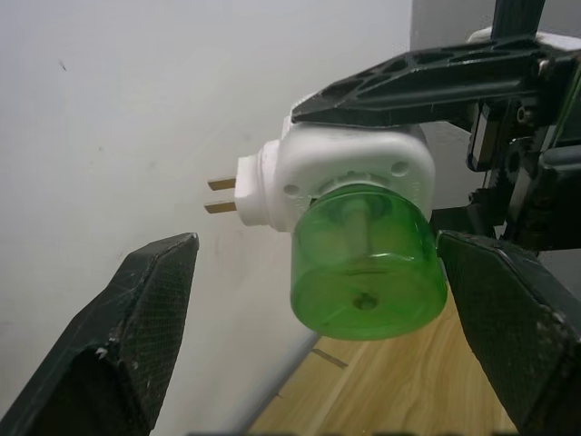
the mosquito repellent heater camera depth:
10.1 cm
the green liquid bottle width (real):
3.9 cm
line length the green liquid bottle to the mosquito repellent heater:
2.9 cm
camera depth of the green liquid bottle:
8.6 cm
